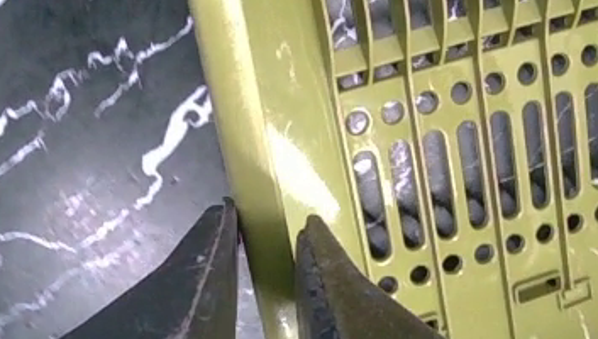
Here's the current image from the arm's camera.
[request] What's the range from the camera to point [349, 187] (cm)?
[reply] Approximately 29.9 cm.
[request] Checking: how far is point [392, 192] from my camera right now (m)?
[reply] Approximately 0.305 m.
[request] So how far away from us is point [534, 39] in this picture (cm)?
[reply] Approximately 30.6 cm.
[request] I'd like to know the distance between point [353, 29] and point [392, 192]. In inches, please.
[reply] Approximately 2.7 in.
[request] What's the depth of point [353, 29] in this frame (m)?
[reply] Approximately 0.287 m.
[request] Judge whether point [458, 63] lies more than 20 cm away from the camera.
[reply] Yes.
